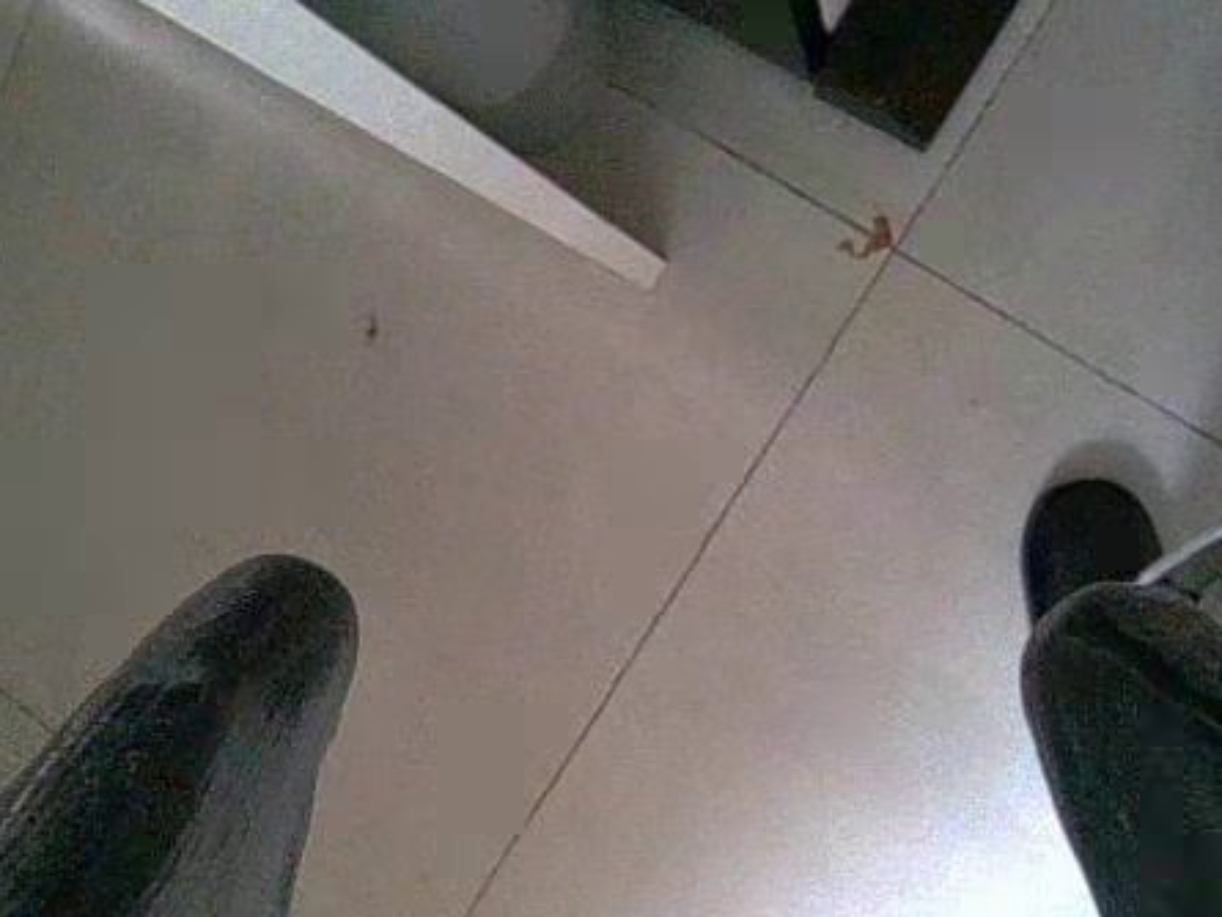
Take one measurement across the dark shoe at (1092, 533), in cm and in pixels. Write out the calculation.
Actual size ~ 6.4 cm
Edges: (1023, 564), (1144, 511)
Size in pixels = sqrt((1144 - 1023)**2 + (564 - 511)**2) = 132 px
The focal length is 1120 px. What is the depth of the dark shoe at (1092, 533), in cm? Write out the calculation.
Distance from the camera = focal length * actual size / size in pixels = 1120 * 6.4 / 132 = 54.3 cm
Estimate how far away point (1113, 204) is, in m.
0.572
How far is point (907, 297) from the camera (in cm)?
60.2
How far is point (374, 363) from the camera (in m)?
0.688
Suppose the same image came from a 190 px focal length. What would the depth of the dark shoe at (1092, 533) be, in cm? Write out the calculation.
Distance from the camera = focal length * actual size / size in pixels = 190 * 6.4 / 132 = 9.2 cm
